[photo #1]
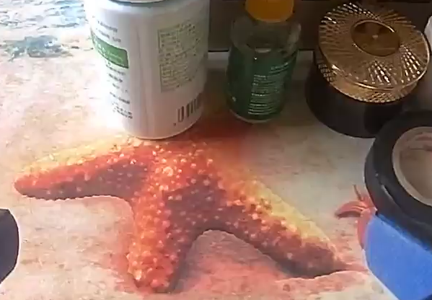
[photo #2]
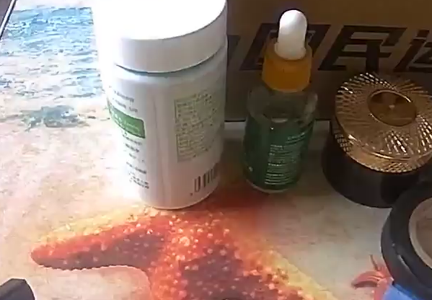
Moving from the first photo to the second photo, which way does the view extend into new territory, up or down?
up
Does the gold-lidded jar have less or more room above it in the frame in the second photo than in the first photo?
more
